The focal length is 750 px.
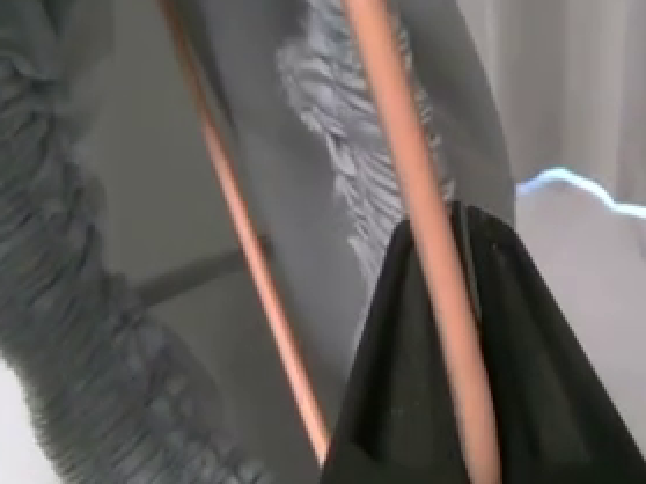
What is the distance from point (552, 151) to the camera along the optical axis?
5.147 ft

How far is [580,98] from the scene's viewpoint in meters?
1.437

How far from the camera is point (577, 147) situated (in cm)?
152.6

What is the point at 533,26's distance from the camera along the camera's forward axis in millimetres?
1370

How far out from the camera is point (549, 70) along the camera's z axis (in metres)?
1.432

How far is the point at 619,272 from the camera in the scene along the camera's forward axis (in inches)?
55.69
